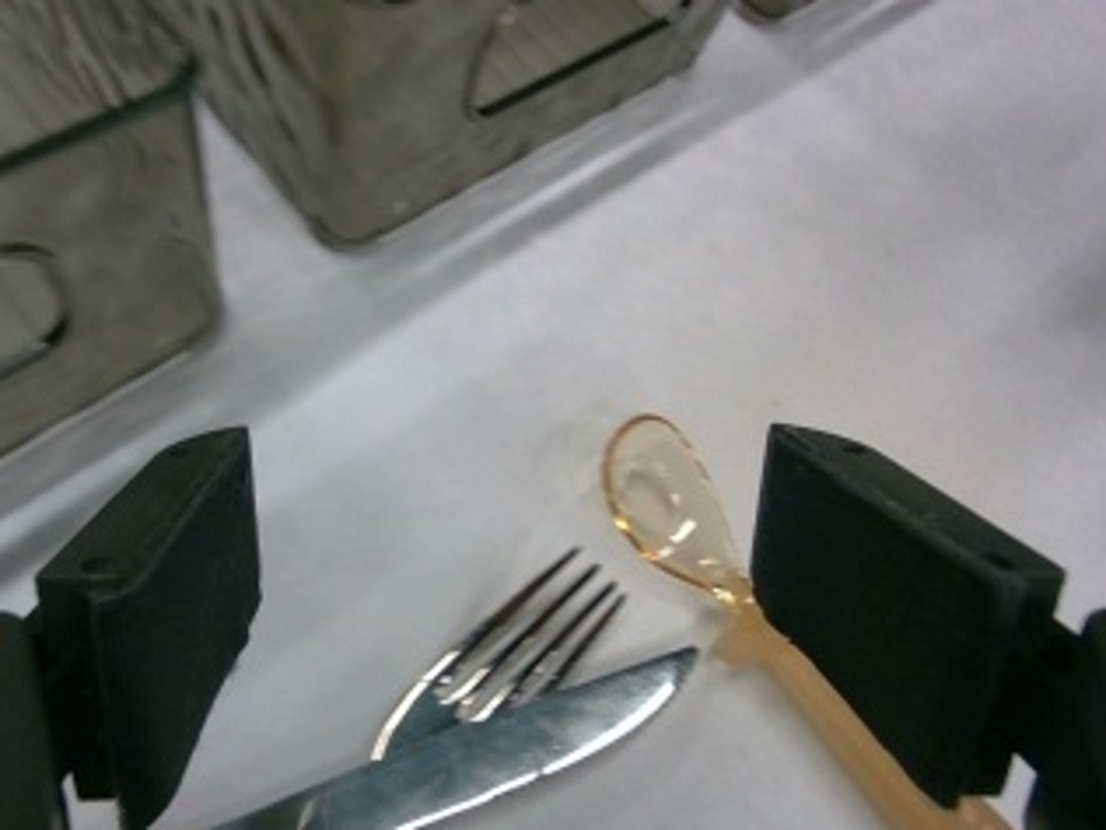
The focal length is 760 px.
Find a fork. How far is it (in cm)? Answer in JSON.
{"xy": [467, 691], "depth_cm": 16.1}
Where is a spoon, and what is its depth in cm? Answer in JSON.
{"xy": [663, 495], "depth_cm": 18.8}
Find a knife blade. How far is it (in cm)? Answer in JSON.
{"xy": [467, 765], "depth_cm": 15.4}
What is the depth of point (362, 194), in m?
0.180
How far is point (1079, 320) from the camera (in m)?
0.238
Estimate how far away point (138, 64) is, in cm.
13.6
